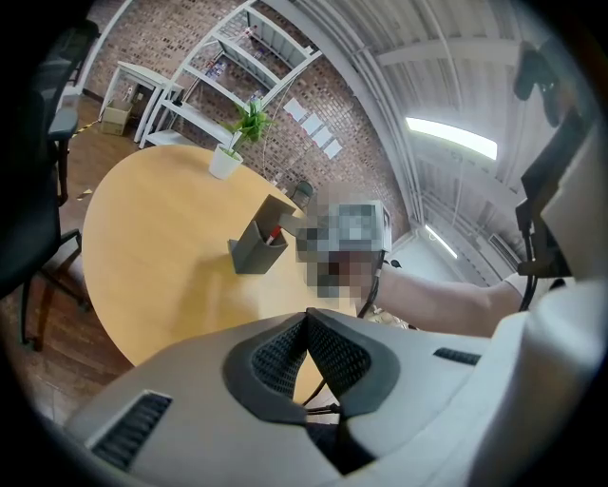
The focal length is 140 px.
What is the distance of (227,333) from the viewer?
6.9 cm

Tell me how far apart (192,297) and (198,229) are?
0.502 feet

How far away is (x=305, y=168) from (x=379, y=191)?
1.911m

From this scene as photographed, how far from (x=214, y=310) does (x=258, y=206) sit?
16.98 inches

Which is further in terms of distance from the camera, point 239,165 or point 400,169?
point 400,169

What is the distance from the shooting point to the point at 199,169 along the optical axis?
15.47 inches

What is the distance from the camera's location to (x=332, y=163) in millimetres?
2324

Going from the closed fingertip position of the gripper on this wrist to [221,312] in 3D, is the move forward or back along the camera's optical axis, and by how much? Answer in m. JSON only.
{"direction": "forward", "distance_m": 0.096}

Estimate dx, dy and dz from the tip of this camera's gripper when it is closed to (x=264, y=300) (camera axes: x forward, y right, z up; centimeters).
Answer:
(18.0, -9.3, -7.0)

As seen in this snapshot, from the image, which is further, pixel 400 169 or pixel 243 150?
pixel 400 169

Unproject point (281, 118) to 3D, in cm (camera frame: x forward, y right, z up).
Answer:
(162.6, -31.5, 174.5)

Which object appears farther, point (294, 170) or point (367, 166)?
point (367, 166)

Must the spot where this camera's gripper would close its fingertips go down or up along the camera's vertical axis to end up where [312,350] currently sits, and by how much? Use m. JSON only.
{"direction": "down", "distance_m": 0.029}

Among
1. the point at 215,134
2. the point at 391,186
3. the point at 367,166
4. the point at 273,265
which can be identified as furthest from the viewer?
the point at 391,186

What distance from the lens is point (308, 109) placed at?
162.1 cm

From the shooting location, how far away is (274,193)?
0.783m

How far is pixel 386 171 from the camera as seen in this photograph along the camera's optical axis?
2.702 metres

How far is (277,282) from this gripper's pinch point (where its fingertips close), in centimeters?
26.3

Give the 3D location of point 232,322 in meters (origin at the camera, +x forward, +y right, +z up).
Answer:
(0.208, -0.120, -0.134)

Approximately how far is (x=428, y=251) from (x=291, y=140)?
490.6cm

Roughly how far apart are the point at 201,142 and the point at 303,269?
2.284 m

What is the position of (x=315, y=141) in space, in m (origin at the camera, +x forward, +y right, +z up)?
(1.986, 0.185, 1.607)

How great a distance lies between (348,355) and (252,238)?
247 millimetres

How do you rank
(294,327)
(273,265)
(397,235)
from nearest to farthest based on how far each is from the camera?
(294,327) < (273,265) < (397,235)

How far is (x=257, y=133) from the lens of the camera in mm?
386

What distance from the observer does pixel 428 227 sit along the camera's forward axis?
311.5 centimetres

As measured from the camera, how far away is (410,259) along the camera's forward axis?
13.236 ft
